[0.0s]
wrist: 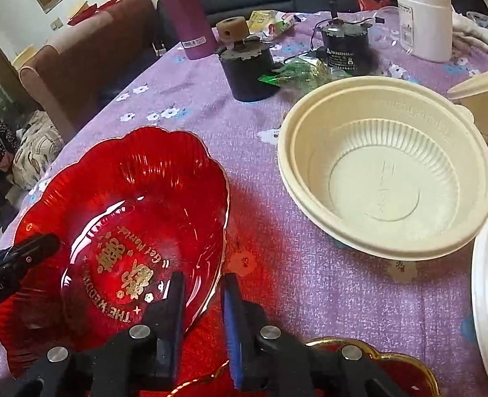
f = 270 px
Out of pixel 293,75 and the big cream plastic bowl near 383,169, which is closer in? big cream plastic bowl near 383,169
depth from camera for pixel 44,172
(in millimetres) 1509
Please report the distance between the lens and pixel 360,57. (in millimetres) 261
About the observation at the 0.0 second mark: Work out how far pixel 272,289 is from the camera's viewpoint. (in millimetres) 155
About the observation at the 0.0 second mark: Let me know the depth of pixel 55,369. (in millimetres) 49
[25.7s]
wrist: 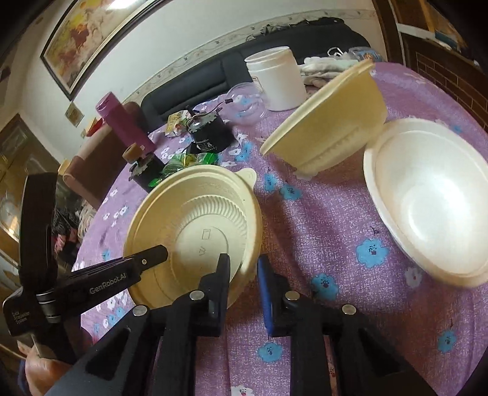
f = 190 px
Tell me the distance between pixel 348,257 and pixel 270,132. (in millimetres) 211
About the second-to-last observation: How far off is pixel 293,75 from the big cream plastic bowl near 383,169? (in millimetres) 147
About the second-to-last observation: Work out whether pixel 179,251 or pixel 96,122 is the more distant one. pixel 96,122
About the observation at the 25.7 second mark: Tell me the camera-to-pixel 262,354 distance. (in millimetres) 112
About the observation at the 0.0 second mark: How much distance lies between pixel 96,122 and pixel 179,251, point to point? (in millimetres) 296
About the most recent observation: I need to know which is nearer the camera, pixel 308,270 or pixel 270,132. pixel 308,270
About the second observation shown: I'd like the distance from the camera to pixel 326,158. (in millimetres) 127
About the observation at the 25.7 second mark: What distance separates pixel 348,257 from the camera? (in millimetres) 127
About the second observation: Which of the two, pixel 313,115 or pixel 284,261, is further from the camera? pixel 284,261
